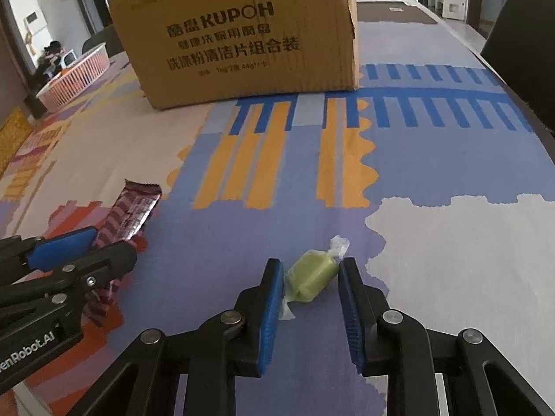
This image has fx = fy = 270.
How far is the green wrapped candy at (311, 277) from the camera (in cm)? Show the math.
True size ≈ 1.8 cm
Opposite edges: (295, 261), (323, 288)
Size in the image = √((323 − 295)² + (288 − 261)²) = 39 px
Depth = focal length × true size / size in the image = 270 × 1.8 / 39 = 12.5 cm
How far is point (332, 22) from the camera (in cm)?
17.7
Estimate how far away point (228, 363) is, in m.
0.060
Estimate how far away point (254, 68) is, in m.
0.219
